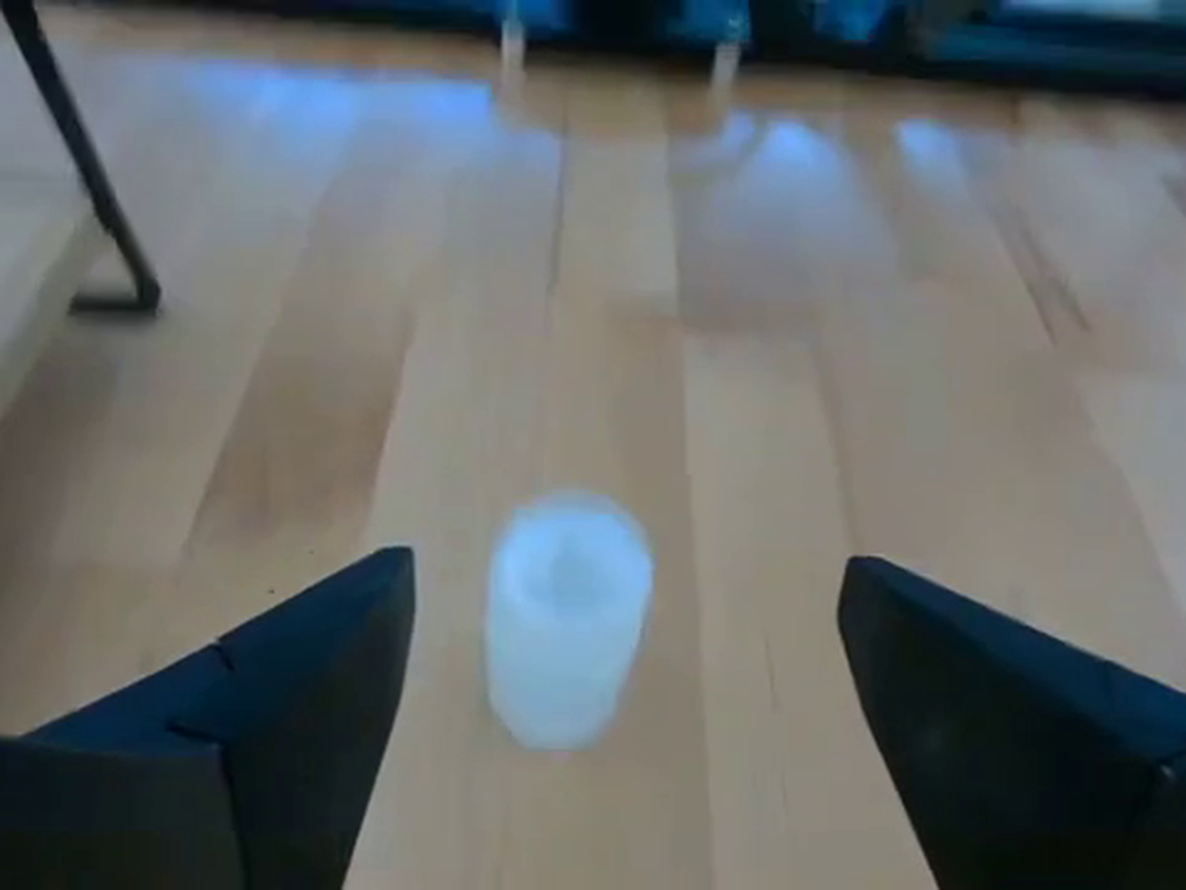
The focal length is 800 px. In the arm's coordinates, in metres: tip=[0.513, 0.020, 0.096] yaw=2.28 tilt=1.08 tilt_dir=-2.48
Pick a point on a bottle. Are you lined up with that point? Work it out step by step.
Bottle: pixel (564, 616)
Spot straight below the gripper: (572, 819)
Gap right in the image ≈ -0.006 m
Gap up in the image ≈ 0.020 m
Image right, in the arm's axes = (cos(yaw), sin(yaw)) = (cos(2.28), sin(2.28)) = (-0.651, 0.759)
Image up, in the arm's axes = (-sin(yaw), cos(yaw)) = (-0.759, -0.651)
Move = gap right × image right + gap up × image up = -0.006 × (-0.651, 0.759) + 0.020 × (-0.759, -0.651) = (-0.011, -0.018) m
Goal = tip + move = (0.513, 0.020) + (-0.011, -0.018) = (0.502, 0.002) m
Distance to move = √((-0.011)² + (-0.018)²) = 0.021 m
Lined up (within 0.02 m)? 0.021 ≥ 0.02, so no
